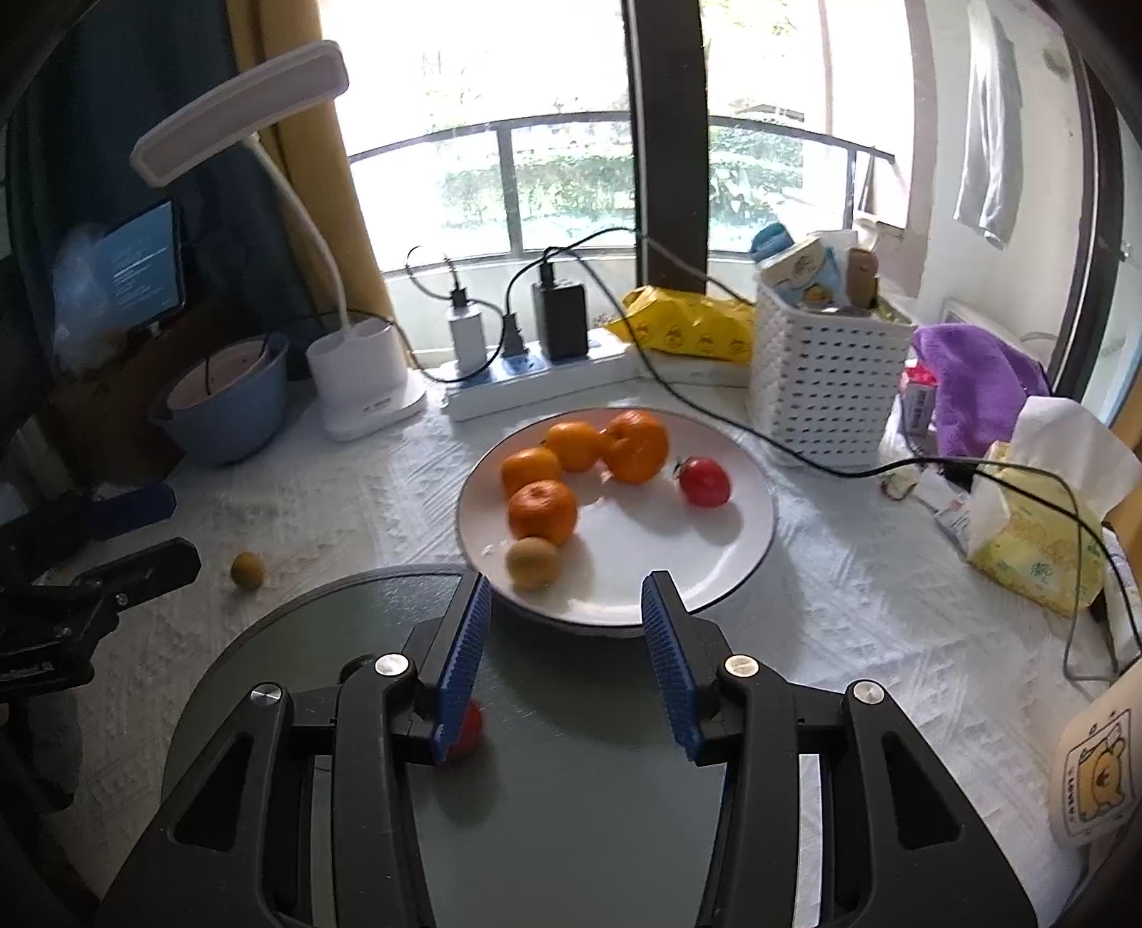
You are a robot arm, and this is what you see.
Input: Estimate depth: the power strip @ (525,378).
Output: Roughly 363mm.
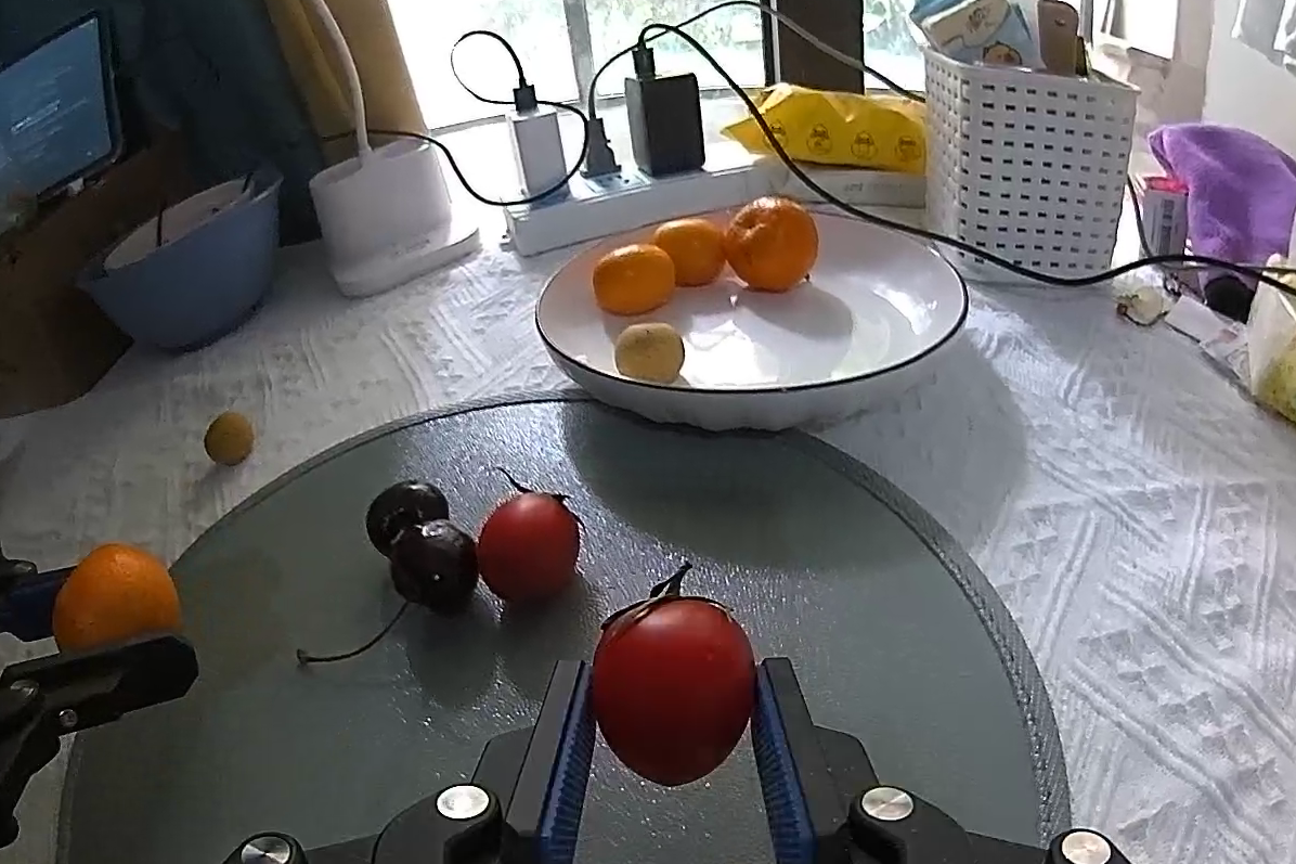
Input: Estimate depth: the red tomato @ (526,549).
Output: Roughly 176mm.
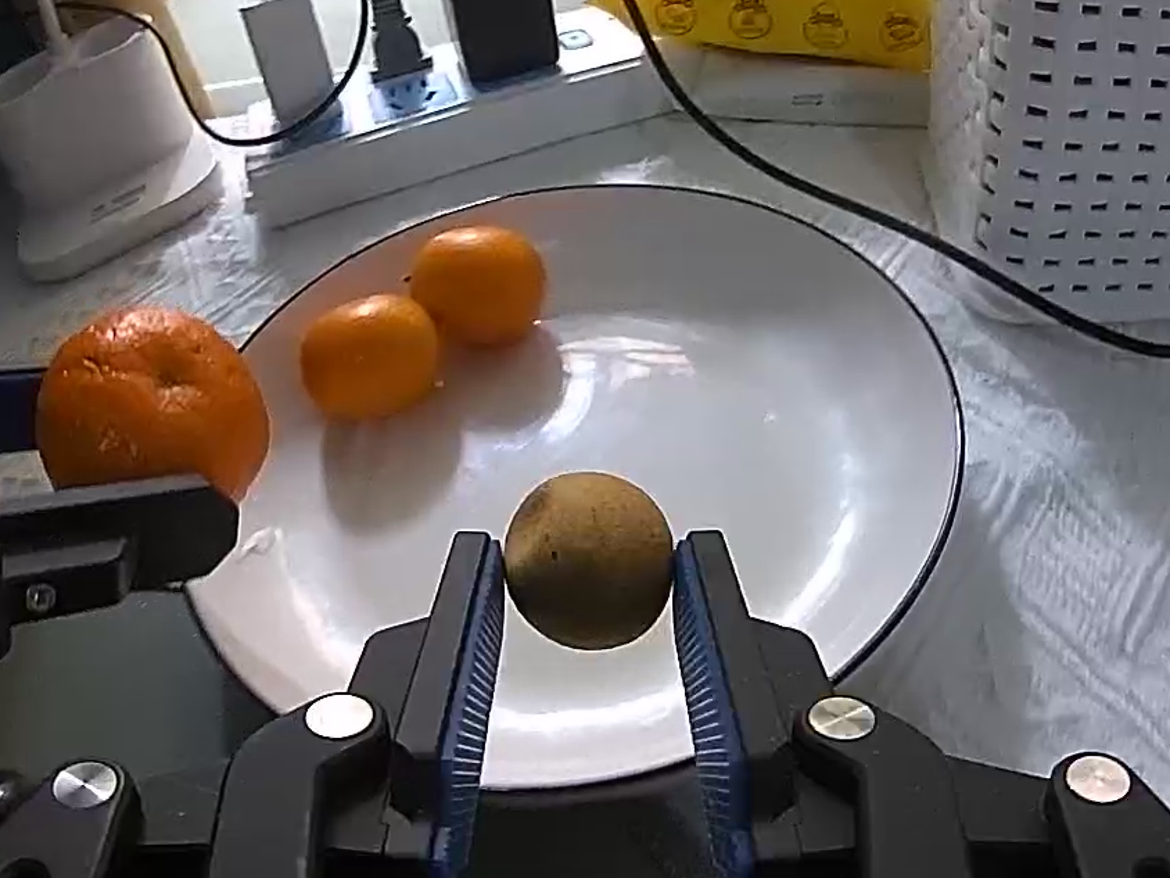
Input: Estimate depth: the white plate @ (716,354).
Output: Roughly 222mm.
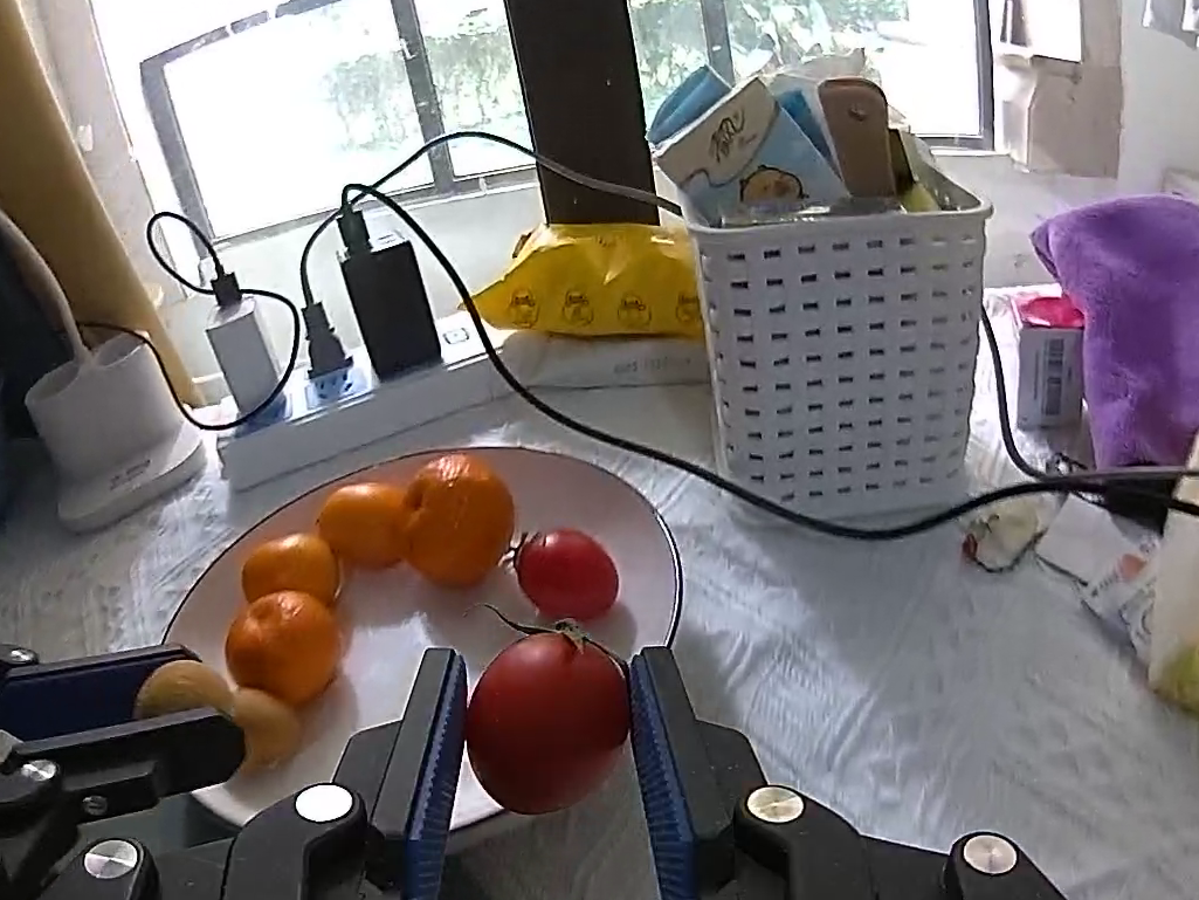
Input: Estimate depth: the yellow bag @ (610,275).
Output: Roughly 334mm.
